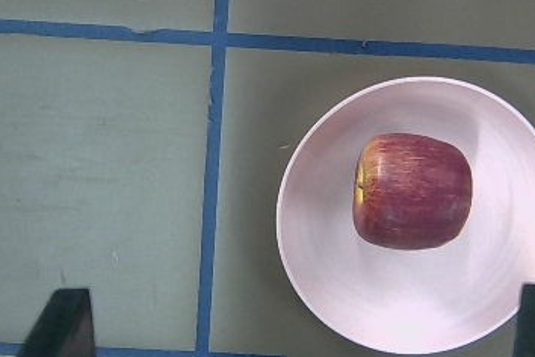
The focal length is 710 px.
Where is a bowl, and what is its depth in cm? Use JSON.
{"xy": [393, 301], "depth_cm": 51.3}
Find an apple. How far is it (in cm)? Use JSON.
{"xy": [413, 180], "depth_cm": 42.7}
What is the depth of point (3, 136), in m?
0.494
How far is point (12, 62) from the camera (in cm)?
48.6
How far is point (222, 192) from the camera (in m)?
0.505
